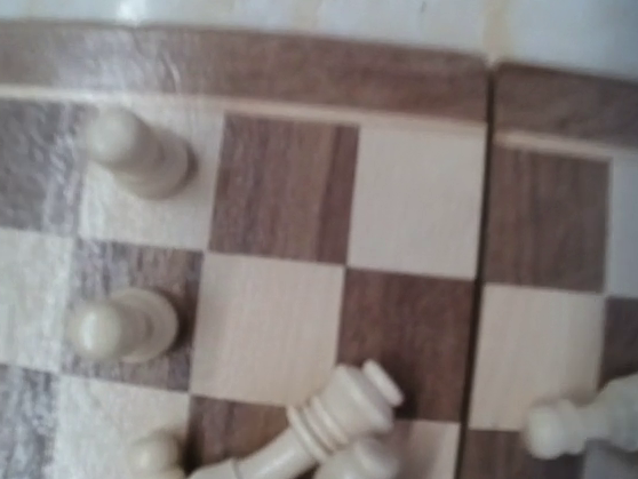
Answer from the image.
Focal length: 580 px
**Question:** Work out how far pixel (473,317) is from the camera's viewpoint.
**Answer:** 4.7 inches

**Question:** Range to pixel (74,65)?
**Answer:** 5.0 inches

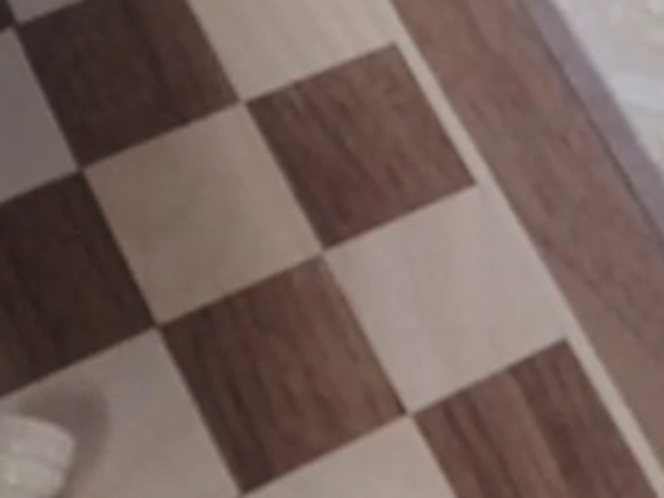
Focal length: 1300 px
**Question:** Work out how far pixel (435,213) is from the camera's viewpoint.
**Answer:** 8.6 inches

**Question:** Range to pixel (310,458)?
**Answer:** 8.0 inches

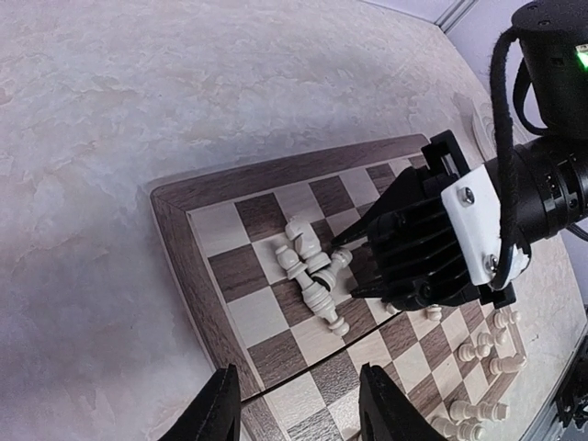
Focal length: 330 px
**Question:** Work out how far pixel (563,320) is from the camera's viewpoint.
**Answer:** 15.2 inches

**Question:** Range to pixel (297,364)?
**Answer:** 7.4 inches

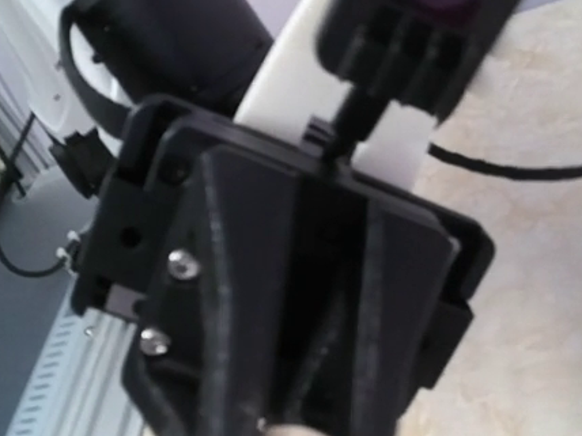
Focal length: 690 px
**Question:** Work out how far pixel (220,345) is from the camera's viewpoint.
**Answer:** 4.5 inches

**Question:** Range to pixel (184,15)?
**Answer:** 8.8 inches

